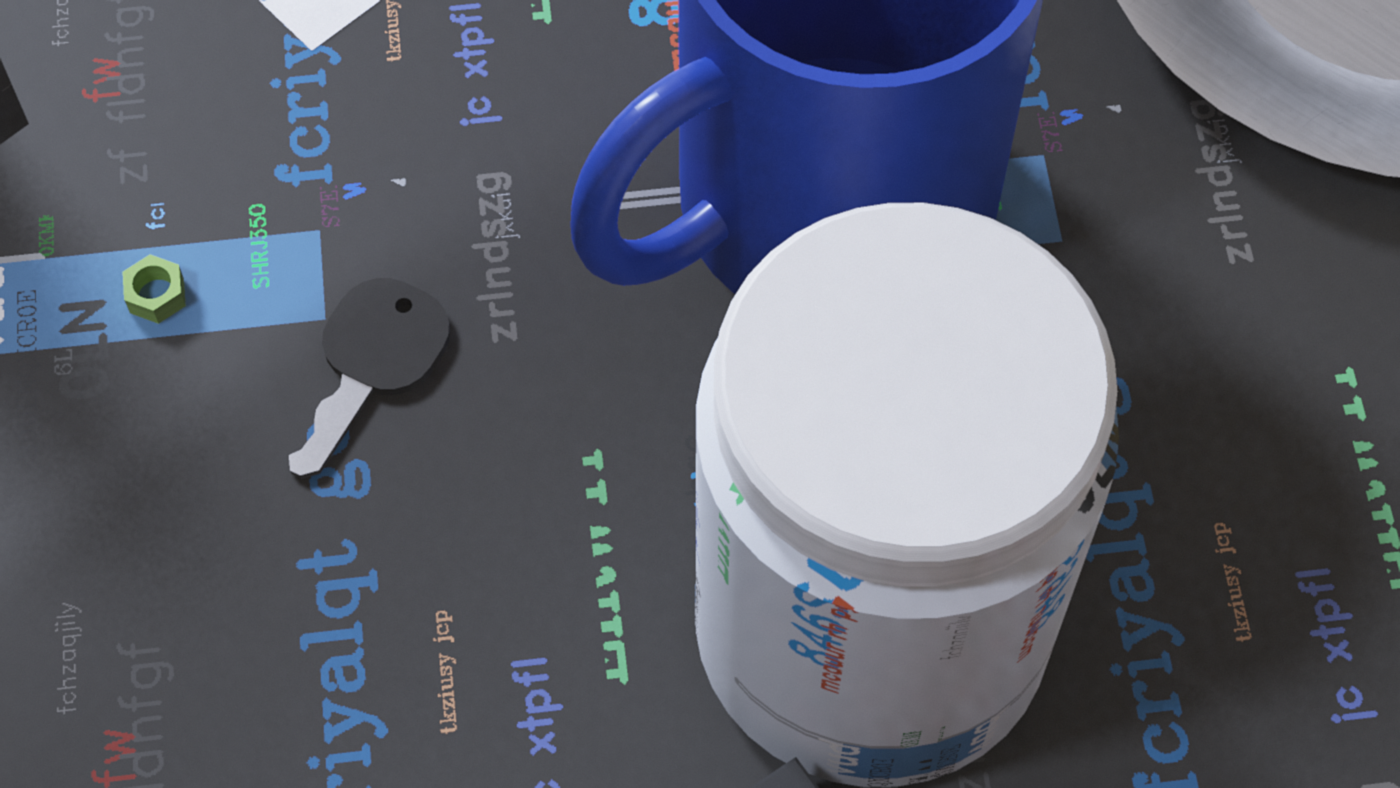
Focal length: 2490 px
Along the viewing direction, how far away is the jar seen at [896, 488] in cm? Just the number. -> 42.1
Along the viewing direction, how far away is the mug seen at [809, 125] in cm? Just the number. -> 49.8
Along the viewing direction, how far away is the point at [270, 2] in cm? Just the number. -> 61.1
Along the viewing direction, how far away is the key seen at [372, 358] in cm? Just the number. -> 56.4
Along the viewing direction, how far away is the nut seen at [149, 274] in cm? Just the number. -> 57.4
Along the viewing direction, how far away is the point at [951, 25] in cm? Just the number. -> 57.0
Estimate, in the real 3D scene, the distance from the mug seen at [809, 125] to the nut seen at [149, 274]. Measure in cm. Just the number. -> 16.9
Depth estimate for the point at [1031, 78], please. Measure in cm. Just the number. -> 60.2
